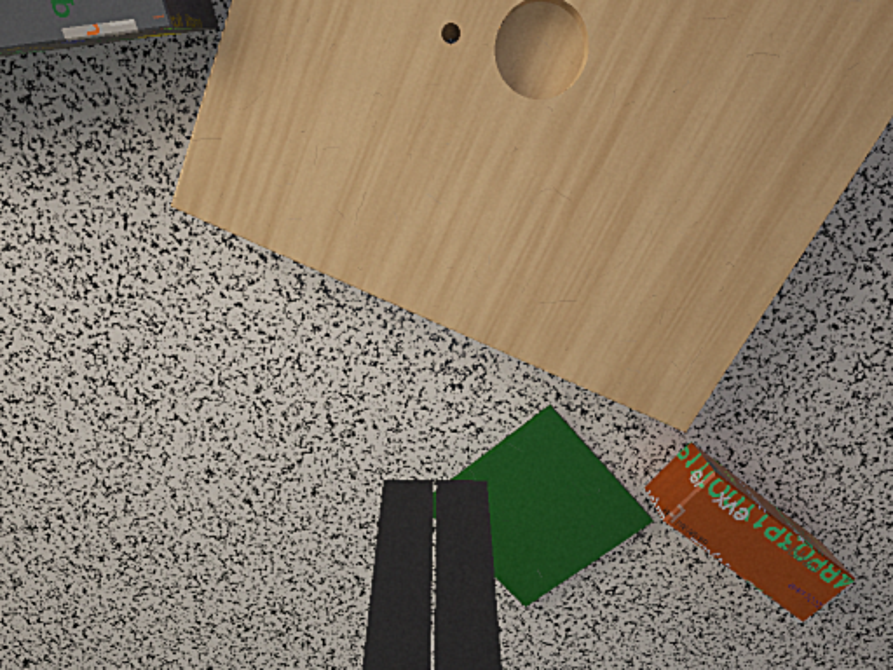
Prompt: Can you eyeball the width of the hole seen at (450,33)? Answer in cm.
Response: 0.5

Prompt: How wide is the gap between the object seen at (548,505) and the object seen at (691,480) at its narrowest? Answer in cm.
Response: 0.5

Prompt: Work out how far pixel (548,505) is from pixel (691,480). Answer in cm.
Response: 4.9

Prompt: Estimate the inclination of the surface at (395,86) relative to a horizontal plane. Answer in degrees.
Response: 0

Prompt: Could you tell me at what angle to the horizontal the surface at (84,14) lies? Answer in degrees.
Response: 10

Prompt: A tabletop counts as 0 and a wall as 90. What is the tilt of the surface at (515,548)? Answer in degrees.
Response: 0

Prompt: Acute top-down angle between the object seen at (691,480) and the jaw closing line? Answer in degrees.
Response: 36

